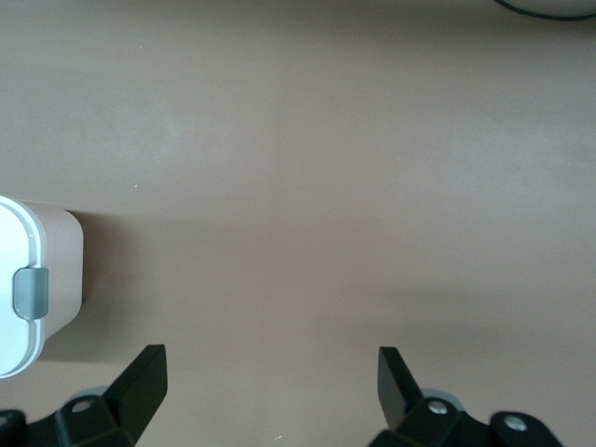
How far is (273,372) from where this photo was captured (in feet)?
2.02

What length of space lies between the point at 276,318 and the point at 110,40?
524 millimetres

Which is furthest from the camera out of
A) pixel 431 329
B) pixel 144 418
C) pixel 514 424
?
pixel 431 329

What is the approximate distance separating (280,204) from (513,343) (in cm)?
46.7

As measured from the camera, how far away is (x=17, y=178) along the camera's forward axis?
23.01 inches

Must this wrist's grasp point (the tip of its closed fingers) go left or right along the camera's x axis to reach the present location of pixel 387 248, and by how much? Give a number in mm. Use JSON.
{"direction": "right", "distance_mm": 157}

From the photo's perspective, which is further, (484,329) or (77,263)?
(484,329)

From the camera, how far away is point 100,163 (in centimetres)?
58.5

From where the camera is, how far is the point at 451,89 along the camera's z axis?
22.98 inches

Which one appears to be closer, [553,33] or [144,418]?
[144,418]

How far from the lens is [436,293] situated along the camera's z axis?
1.999 feet

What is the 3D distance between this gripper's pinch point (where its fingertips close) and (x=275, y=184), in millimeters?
447

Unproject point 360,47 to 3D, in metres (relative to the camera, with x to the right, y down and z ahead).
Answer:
(0.097, -0.286, 0.576)

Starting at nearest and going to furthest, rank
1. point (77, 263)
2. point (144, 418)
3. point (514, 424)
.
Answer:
point (514, 424)
point (144, 418)
point (77, 263)

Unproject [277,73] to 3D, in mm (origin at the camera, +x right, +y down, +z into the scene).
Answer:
(-36, -244, 578)

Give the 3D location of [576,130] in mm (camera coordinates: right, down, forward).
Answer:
(459, -156, 592)

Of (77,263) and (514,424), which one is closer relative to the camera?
(514,424)

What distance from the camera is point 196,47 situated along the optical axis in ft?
1.88

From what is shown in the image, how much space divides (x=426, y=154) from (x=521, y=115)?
0.17 metres

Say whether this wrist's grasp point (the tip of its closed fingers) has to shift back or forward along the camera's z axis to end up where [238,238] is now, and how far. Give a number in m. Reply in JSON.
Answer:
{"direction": "forward", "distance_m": 0.434}

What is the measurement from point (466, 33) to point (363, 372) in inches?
23.16

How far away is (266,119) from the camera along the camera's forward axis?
583 millimetres

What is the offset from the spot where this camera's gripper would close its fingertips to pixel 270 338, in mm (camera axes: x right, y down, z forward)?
(-40, 133, 448)

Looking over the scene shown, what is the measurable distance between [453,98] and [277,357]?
1.713 feet

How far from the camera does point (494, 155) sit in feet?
1.95

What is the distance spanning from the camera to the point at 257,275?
23.74 inches

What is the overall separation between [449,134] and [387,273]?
250mm
